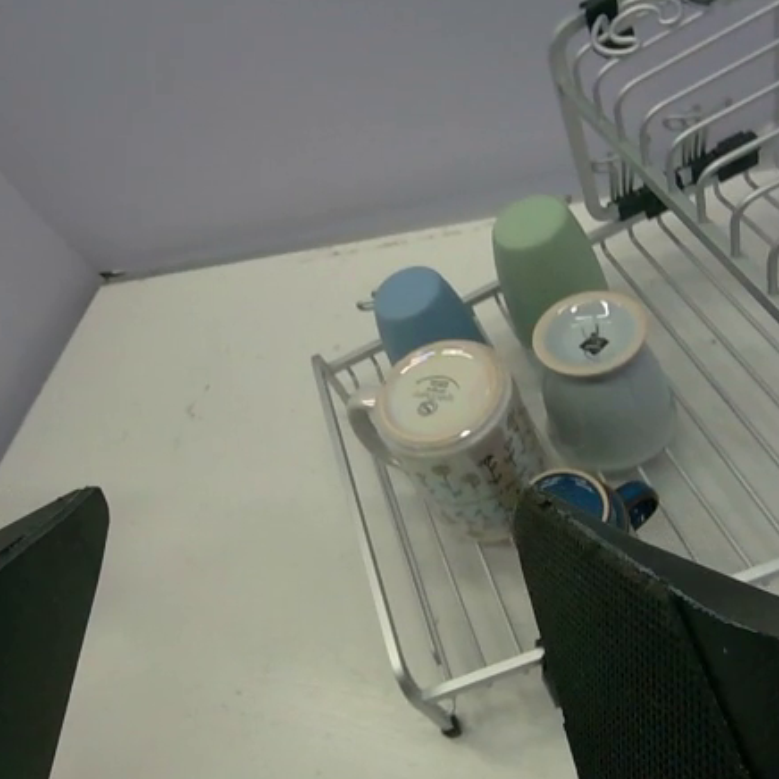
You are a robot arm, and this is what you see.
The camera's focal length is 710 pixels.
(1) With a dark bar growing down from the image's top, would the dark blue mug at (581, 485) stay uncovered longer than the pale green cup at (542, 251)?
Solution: Yes.
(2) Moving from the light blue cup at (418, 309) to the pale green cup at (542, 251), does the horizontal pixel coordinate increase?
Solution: Yes.
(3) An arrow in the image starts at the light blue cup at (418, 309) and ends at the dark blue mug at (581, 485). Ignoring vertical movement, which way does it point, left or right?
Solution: Right.
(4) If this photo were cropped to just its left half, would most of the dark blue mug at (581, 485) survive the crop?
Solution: No.
